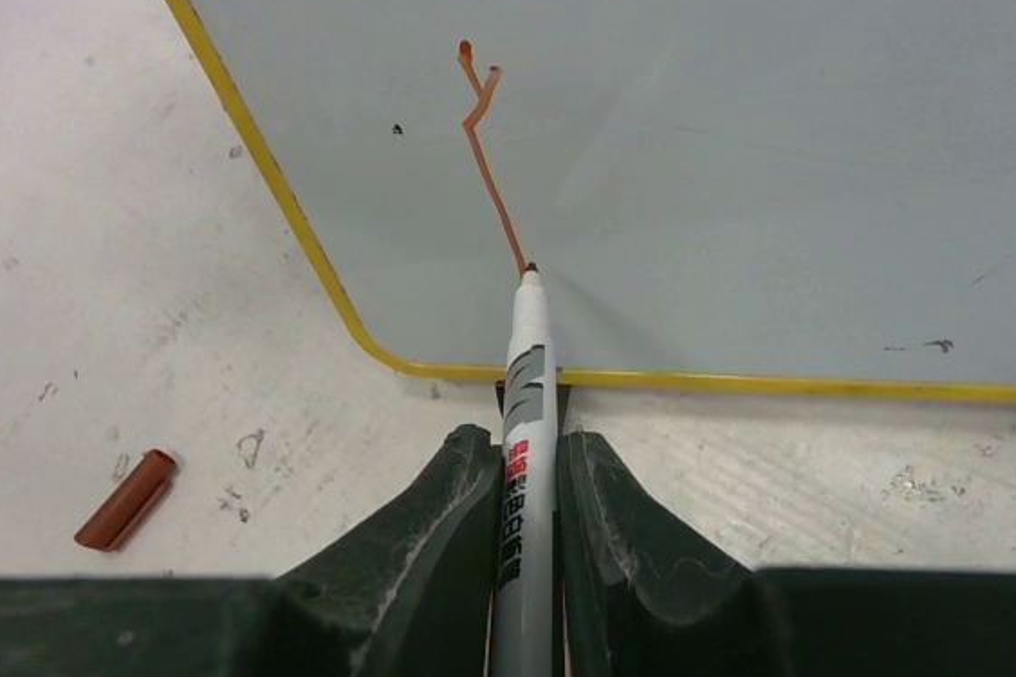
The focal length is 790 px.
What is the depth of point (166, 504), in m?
0.290
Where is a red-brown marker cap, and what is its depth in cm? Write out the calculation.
Position in the image: (127, 499)
Edge pixels: (93, 547), (172, 456)
Apparent span = sqrt((172 - 93)^2 + (547 - 456)^2) = 121 px
Actual span: about 4.2 cm
Depth = focal length * actual span / apparent span = 790 * 4.2 / 121 = 27.4 cm
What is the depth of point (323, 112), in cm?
19.0
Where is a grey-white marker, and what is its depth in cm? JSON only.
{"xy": [526, 390], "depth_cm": 15.0}
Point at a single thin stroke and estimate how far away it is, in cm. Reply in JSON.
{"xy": [495, 194], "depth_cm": 19.6}
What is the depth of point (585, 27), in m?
0.159
